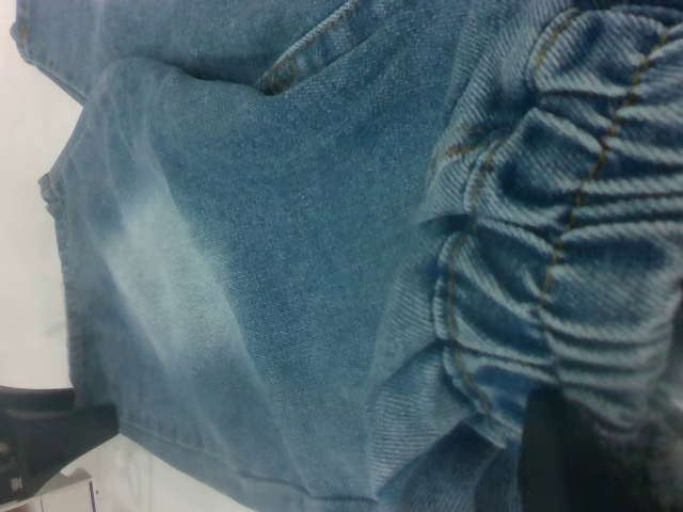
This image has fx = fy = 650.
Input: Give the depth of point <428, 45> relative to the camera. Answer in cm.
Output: ~18.6 centimeters
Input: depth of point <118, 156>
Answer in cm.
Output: ~35.4 centimeters
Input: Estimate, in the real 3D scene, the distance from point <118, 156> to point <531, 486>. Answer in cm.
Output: ~31.3 centimeters
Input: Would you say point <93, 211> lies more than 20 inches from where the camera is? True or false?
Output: False
